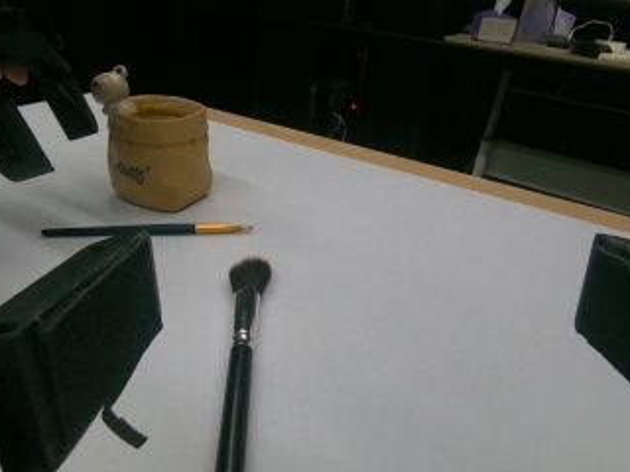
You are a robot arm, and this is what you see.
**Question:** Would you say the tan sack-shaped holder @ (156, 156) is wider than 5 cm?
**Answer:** yes

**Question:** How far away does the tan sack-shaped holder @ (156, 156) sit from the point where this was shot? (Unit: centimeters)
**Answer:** 32.5 cm

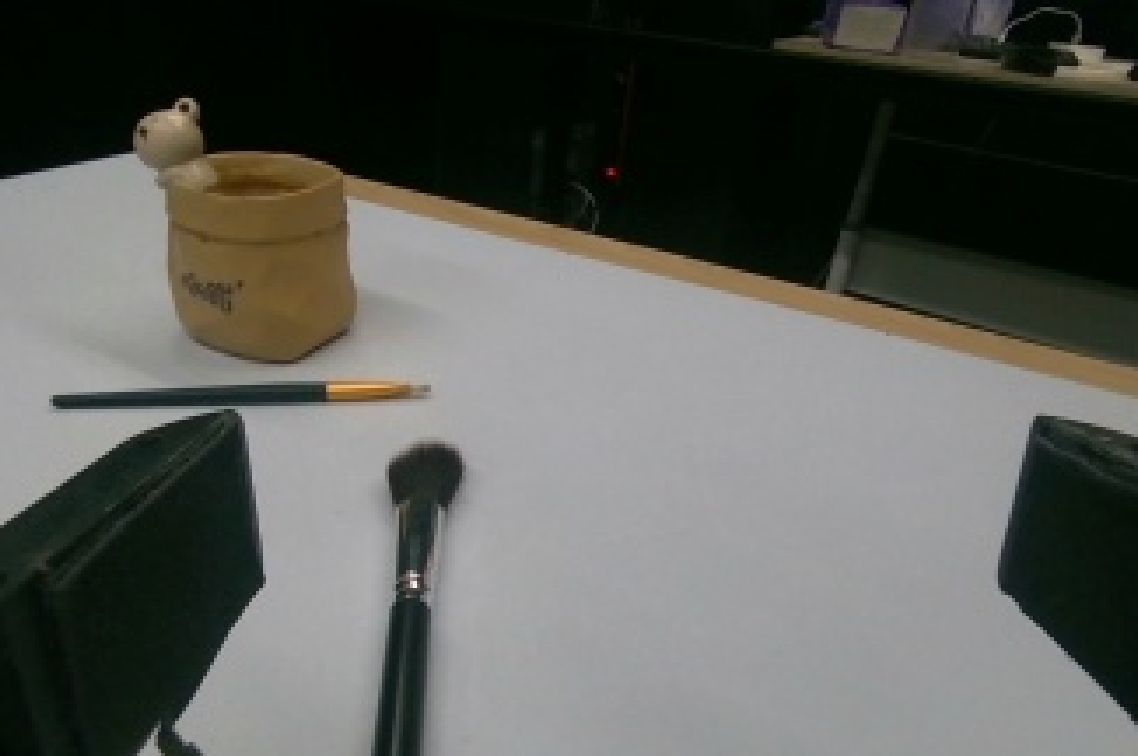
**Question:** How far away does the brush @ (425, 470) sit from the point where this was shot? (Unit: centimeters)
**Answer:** 26.0 cm

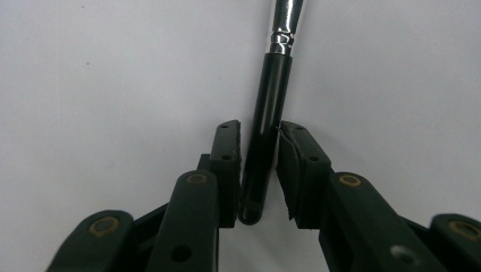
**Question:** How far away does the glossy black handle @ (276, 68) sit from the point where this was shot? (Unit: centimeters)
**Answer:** 8.7 cm

